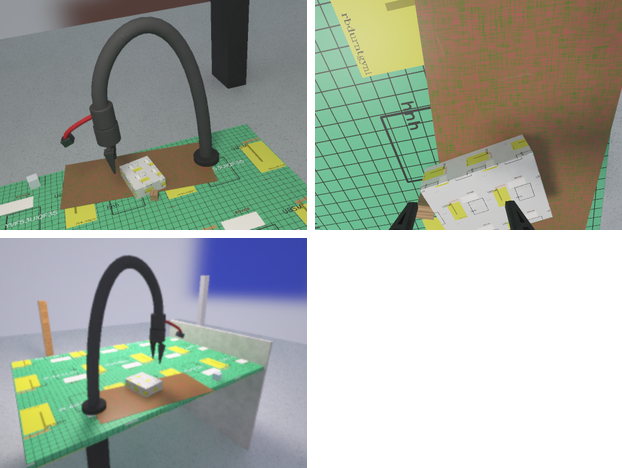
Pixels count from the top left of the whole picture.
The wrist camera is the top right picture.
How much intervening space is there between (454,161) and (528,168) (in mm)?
90

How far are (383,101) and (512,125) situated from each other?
0.512ft

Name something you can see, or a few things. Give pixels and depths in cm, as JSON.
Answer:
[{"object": "box", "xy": [485, 189], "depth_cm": 22.2}, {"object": "block", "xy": [424, 209], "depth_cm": 25.6}]

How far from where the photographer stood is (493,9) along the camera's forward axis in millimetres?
186

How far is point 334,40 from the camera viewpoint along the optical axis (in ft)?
0.637

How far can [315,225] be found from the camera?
0.973 ft

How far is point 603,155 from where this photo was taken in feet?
0.848

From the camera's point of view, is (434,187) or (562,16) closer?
(562,16)

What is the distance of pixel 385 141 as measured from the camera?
0.242 m

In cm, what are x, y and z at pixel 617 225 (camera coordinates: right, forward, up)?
(97.6, 125.5, -72.2)

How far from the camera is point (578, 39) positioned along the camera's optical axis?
7.85 inches

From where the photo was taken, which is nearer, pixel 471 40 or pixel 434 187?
pixel 471 40

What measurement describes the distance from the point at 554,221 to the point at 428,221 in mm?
201

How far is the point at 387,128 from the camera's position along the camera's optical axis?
0.235 metres

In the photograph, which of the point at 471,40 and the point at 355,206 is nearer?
the point at 471,40

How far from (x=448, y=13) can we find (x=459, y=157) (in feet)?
0.547

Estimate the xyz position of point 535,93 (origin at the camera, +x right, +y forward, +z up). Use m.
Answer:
(0.078, 0.221, 0.025)

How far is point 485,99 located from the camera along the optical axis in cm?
22.2
